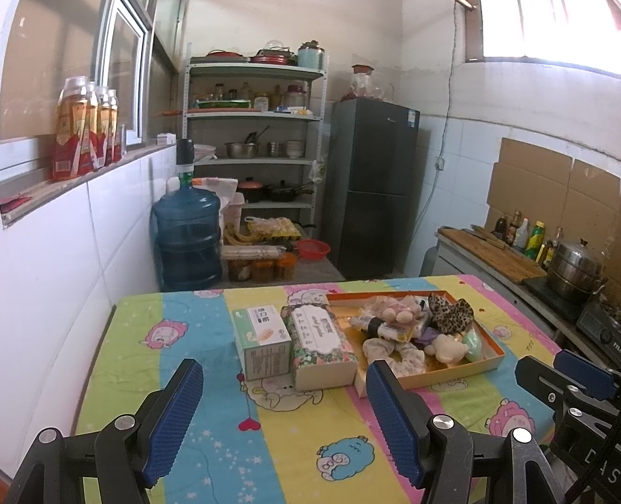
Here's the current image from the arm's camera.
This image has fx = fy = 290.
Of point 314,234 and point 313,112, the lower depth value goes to point 313,112.
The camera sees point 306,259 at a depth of 1.47 m.
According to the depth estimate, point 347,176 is 2.12 m from the camera.
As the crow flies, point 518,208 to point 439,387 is 1.60 m.
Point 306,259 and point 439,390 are 1.13 m apart.
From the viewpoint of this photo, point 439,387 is 0.39 m away.
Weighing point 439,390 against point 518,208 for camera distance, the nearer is point 439,390.
